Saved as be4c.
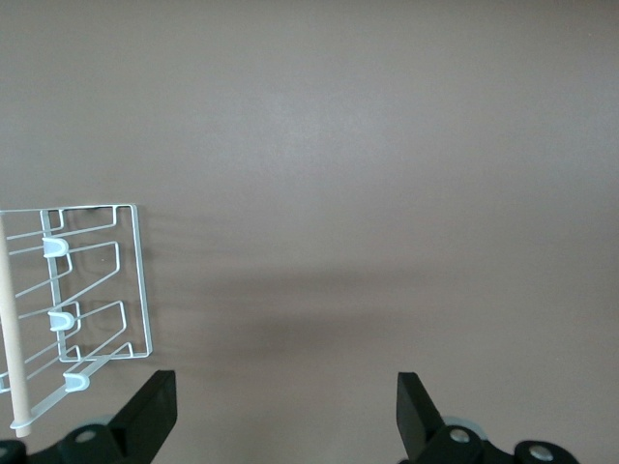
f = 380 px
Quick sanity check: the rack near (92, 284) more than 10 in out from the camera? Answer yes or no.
Yes.

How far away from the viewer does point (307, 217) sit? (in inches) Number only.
21.1

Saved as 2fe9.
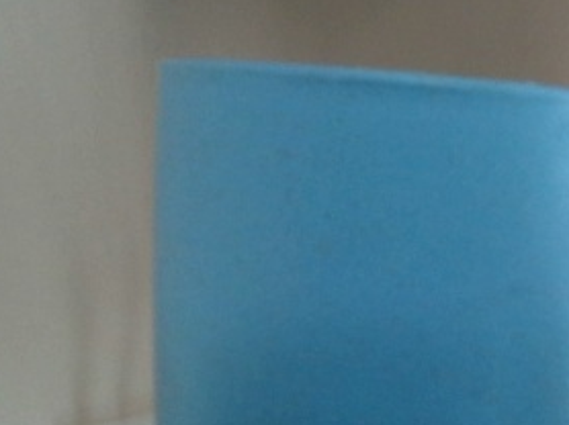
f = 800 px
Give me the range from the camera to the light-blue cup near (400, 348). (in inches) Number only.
3.7

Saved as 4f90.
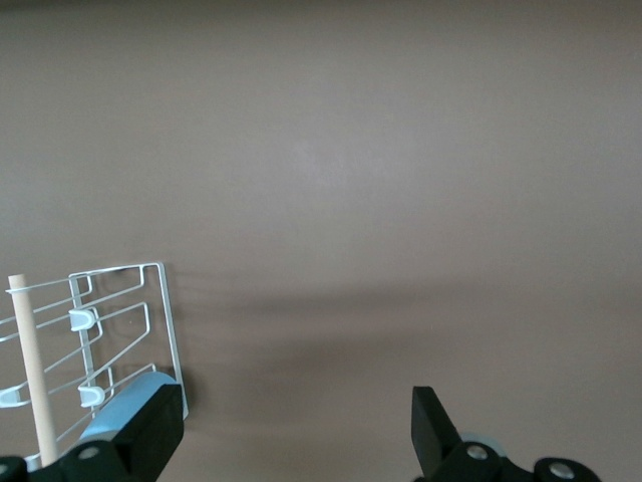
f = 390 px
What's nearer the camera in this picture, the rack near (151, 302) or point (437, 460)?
point (437, 460)

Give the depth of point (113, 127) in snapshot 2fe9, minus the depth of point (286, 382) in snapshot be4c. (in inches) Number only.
-7.3

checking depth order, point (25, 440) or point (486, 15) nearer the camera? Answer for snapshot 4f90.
point (486, 15)

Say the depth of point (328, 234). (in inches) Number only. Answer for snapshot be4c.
21.2

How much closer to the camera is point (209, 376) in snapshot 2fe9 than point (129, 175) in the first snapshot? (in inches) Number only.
16.6

